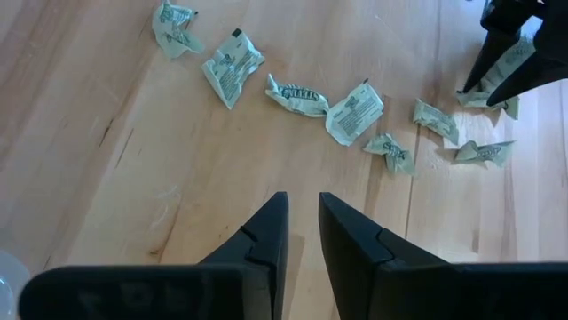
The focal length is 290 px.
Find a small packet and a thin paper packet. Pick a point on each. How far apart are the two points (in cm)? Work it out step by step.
Small packet: at (303, 101), depth ≈ 21.2 cm
Thin paper packet: at (237, 59), depth ≈ 20.4 cm
Gap across the image ≈ 5.5 cm
Depth gap = 21.2 − 20.4 = 0.8 cm
Total distance = √(gap across the image² + depth gap²) = √(5.5² + 0.8²) = 5.6 cm
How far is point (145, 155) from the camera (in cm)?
17.6
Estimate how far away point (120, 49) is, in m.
0.181
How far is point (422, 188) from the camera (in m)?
0.252
